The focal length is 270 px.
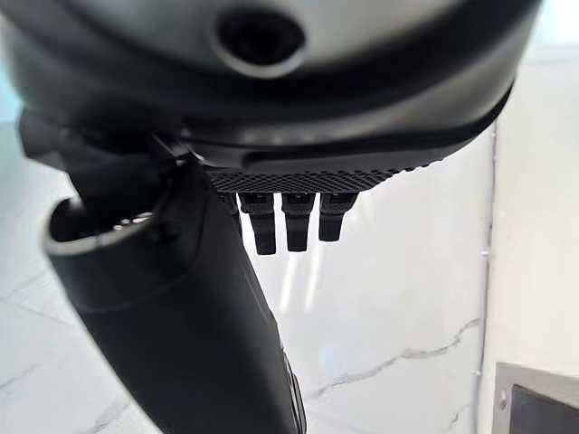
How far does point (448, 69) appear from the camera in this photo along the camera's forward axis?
4.5 cm

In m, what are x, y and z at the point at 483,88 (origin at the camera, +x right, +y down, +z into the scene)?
(0.036, -0.026, 0.051)

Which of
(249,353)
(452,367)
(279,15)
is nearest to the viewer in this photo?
(279,15)

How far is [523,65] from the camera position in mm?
614

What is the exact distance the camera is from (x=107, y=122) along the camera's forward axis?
0.152 feet

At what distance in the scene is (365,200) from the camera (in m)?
0.63

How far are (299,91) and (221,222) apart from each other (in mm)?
31

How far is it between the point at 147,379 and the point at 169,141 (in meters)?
0.05

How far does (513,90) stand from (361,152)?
75.3cm

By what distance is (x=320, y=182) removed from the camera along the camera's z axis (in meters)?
0.09

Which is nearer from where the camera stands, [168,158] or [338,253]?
[168,158]

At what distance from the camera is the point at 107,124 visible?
4.7 cm

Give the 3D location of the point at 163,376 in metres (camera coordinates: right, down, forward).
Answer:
(-0.025, 0.029, 0.053)

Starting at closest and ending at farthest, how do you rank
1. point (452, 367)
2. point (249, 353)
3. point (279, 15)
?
point (279, 15) < point (249, 353) < point (452, 367)

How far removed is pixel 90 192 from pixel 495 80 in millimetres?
78

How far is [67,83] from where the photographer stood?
0.04m

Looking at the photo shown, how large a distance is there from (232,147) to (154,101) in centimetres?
1.5

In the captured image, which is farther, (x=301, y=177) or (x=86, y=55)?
(x=301, y=177)

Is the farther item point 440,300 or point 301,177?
point 440,300

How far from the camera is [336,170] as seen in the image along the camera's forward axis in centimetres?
7.3

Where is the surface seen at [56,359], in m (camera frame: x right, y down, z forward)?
(-0.520, 0.296, 0.607)

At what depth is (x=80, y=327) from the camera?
61.1 centimetres

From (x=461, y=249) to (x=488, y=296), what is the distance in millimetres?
95
